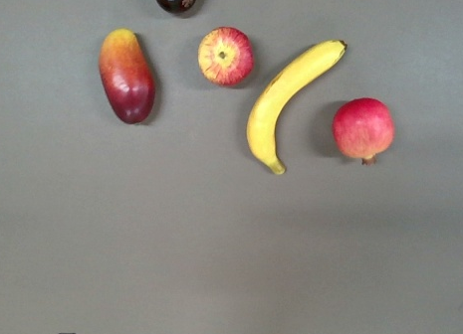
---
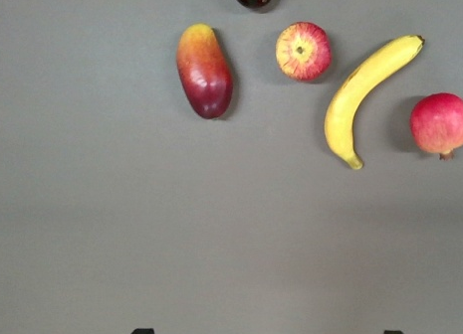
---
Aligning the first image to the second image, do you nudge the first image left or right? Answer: right
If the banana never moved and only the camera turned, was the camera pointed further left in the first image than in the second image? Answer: no
